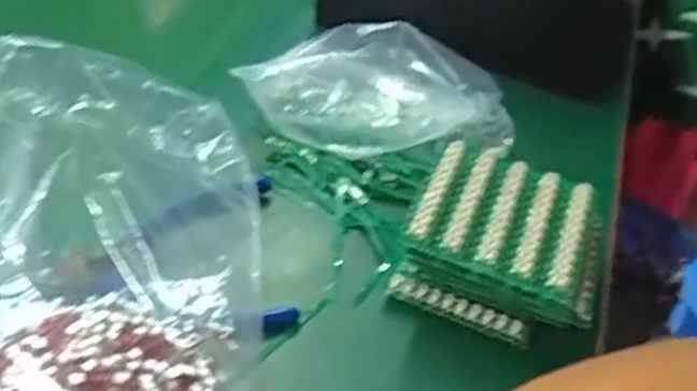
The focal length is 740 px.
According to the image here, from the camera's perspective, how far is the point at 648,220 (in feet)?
3.335

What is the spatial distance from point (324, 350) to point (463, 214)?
10.3 cm

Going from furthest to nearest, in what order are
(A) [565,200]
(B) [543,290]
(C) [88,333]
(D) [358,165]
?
(D) [358,165]
(A) [565,200]
(B) [543,290]
(C) [88,333]

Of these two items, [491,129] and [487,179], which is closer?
[487,179]

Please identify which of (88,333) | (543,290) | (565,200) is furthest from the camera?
(565,200)

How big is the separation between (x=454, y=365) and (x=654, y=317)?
567mm

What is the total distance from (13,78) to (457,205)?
0.722 feet

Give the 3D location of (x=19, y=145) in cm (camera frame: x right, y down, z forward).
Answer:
(-14.9, -2.3, 33.4)

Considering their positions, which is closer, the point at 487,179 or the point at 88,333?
the point at 88,333

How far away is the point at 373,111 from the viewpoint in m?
0.499

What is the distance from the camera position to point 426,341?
39.4 centimetres

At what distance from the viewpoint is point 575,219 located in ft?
1.278

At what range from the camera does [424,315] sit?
1.309 ft

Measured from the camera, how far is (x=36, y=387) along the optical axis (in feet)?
0.963

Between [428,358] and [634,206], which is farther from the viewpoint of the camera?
[634,206]

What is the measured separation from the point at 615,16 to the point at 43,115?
39.8 cm

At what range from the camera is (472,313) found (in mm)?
395

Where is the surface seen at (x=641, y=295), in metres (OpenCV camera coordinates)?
(0.344, 0.118, 0.867)

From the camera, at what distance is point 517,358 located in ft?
1.280

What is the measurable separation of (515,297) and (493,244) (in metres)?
0.028

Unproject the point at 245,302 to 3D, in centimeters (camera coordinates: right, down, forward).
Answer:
(-5.2, 5.4, 37.4)

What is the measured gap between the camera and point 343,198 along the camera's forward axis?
0.462 m

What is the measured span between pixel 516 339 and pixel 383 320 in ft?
0.234
